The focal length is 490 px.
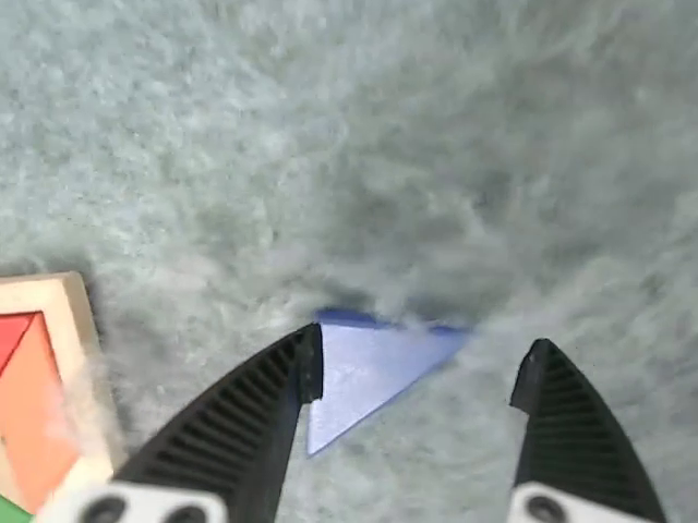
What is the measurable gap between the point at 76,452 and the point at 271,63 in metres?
0.140

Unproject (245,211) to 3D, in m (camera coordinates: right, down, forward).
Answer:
(-0.034, -0.015, 0.147)

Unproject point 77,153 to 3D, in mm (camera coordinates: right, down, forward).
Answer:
(-84, -33, 148)

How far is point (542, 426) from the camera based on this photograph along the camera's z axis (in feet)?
0.305

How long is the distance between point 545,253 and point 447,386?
0.051 metres

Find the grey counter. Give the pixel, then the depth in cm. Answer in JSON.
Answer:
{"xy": [491, 132], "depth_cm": 13.3}

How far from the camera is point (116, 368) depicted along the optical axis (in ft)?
0.541

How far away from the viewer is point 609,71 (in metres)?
0.126

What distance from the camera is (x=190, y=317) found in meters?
0.158

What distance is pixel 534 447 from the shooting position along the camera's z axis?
3.47 inches

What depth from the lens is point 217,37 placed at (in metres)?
0.135

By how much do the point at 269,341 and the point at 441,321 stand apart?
55 millimetres

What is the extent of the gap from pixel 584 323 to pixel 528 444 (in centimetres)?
6.8

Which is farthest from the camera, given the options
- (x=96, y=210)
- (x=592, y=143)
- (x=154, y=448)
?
(x=96, y=210)

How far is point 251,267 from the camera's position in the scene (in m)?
0.151

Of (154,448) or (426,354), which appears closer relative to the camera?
(154,448)

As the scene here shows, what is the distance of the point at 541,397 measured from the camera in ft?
0.333

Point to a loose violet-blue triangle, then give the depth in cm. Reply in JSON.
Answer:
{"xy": [364, 369], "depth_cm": 15.3}

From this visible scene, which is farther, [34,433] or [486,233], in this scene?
[34,433]
